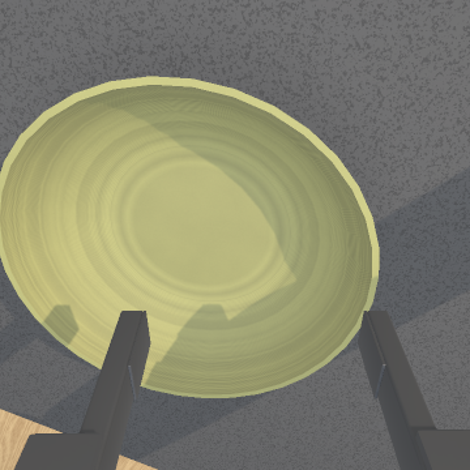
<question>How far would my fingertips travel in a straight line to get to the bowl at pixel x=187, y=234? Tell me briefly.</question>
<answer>The bowl is 93 mm away.</answer>
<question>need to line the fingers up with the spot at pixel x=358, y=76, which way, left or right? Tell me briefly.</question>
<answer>From what I can see, right.</answer>
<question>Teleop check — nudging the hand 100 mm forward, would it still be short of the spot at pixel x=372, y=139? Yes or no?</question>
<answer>No.</answer>
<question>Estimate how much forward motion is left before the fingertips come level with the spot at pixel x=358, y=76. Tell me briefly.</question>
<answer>80 mm.</answer>
